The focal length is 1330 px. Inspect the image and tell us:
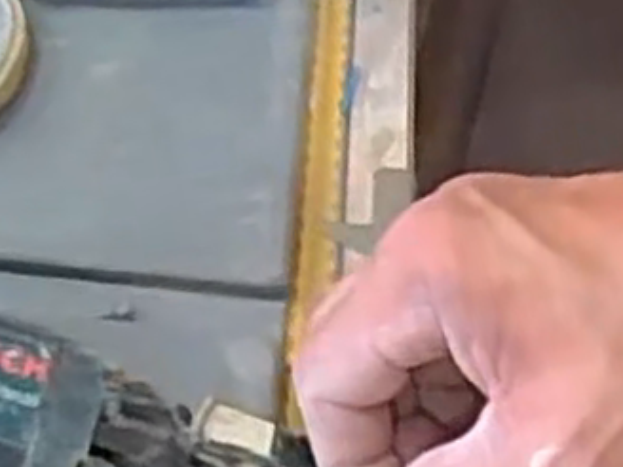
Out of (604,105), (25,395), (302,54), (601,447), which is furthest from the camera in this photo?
(604,105)

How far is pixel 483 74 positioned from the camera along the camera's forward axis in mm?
1050

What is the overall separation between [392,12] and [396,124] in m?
0.058

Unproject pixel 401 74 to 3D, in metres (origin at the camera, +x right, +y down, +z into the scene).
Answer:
(0.034, -0.061, 0.515)

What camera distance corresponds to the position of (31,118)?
0.475m

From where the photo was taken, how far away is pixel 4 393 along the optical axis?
13.20 inches

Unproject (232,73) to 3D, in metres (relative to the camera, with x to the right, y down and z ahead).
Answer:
(-0.030, -0.061, 0.501)

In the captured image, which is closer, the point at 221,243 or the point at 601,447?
the point at 601,447

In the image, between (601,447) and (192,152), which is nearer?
(601,447)

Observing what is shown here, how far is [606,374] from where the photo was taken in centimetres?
30.7

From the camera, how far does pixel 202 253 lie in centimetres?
44.8

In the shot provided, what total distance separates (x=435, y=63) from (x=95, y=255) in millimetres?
635

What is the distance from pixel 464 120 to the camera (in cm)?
106.9

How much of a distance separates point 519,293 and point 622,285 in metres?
0.022

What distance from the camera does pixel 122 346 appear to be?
1.394ft

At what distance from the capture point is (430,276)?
0.318 meters

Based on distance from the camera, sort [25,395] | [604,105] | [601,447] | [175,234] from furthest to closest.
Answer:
[604,105] → [175,234] → [25,395] → [601,447]

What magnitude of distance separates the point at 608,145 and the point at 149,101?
66.8cm

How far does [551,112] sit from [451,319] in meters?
0.777

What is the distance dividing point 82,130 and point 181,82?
0.044 metres

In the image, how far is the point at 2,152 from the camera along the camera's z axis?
0.462m

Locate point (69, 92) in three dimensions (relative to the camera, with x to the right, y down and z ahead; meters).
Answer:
(-0.089, -0.052, 0.484)

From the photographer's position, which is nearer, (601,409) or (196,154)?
(601,409)
